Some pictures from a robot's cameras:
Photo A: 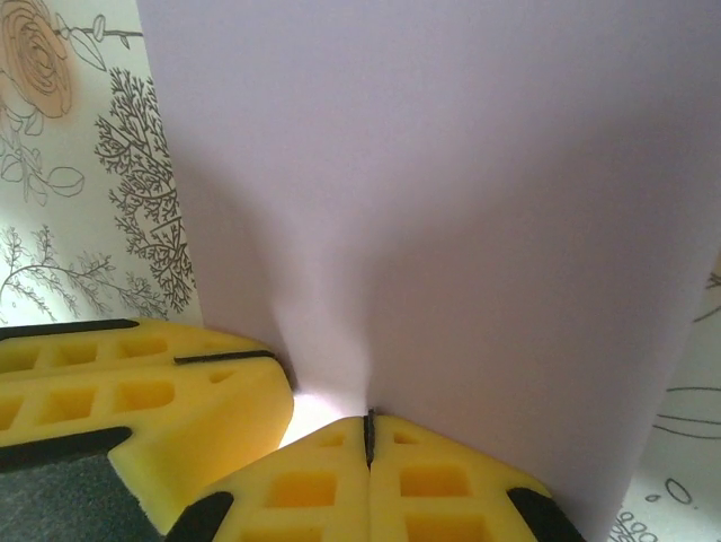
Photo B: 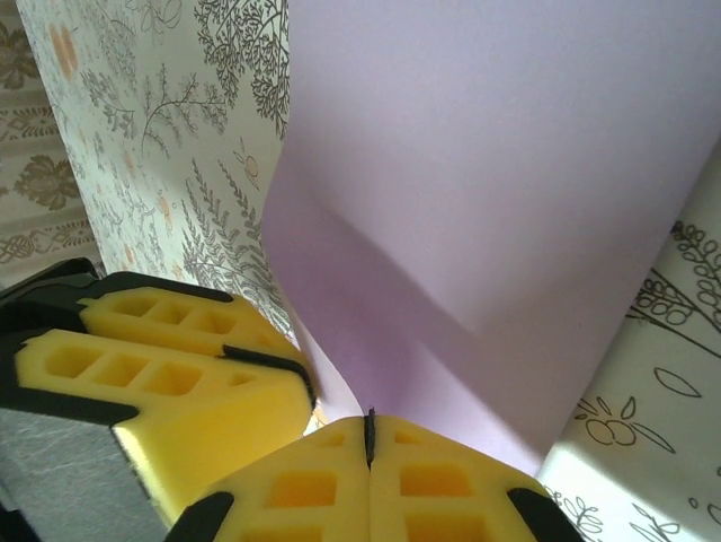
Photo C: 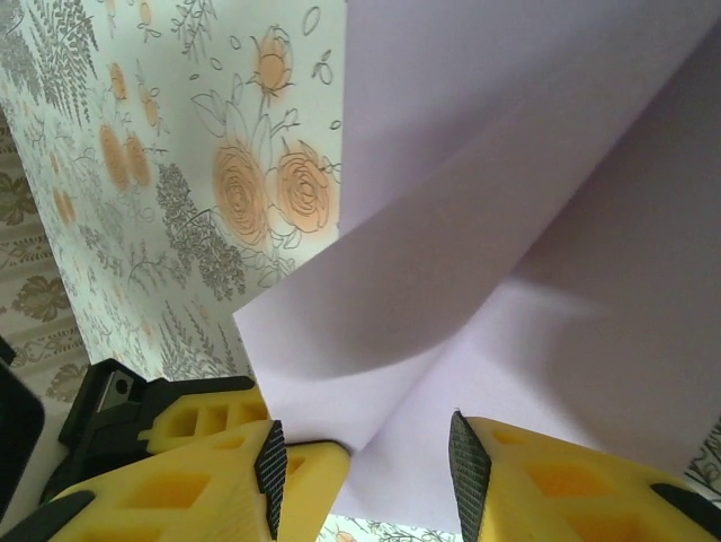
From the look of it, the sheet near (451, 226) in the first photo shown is 7 centimeters from the camera.
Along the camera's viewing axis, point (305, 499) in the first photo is 7 centimeters out.
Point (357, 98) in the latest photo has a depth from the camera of 11 centimeters.
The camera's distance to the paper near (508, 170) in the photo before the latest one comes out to 8 centimeters.
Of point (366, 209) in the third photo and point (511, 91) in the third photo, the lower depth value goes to point (511, 91) in the third photo.
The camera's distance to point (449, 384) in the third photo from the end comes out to 8 centimeters.
